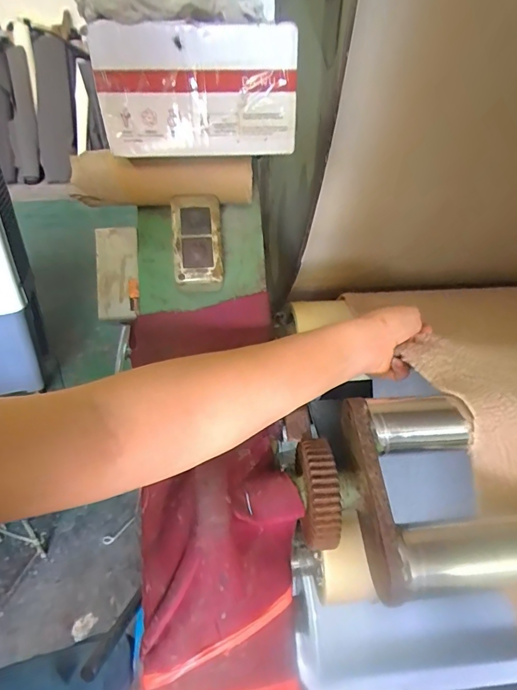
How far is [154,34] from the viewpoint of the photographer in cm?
30.1

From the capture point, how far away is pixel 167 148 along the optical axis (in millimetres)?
341

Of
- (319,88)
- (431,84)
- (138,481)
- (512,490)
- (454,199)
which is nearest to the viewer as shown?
(138,481)

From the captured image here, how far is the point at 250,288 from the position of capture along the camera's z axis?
400mm

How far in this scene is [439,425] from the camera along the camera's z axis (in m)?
0.361

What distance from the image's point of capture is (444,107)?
16.71 inches

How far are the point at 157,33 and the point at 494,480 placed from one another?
43.1 centimetres

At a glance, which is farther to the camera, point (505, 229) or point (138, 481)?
point (505, 229)

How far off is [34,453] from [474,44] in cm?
48.5

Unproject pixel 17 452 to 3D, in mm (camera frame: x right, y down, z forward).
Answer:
(-131, 59, 230)

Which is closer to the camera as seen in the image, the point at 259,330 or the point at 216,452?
the point at 216,452

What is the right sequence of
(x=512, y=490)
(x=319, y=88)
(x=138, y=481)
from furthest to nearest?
(x=319, y=88) → (x=512, y=490) → (x=138, y=481)

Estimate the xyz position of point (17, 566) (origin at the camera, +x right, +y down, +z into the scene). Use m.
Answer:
(-0.878, 0.807, 1.544)

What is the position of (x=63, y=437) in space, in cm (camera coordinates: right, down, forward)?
(-11.5, 5.5, 24.9)

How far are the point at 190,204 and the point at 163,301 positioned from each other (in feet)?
0.293

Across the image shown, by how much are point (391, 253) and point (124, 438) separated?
452 millimetres

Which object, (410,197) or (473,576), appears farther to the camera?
(410,197)

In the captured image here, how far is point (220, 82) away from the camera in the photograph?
12.23 inches

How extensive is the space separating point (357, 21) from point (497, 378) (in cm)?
32.1

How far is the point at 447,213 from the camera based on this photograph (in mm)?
532

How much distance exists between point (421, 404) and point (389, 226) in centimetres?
26.5

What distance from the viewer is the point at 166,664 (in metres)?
0.334

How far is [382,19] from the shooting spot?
34.0cm
